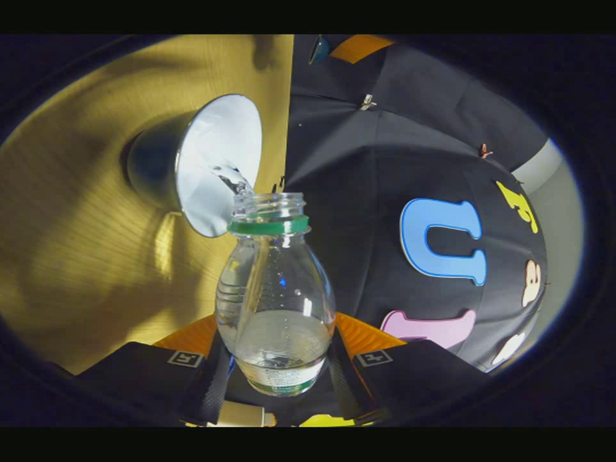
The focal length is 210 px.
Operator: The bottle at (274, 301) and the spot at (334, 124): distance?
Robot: 0.657 metres
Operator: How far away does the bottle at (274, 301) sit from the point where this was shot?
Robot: 0.085 metres
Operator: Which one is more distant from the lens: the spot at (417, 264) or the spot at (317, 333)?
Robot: the spot at (417, 264)
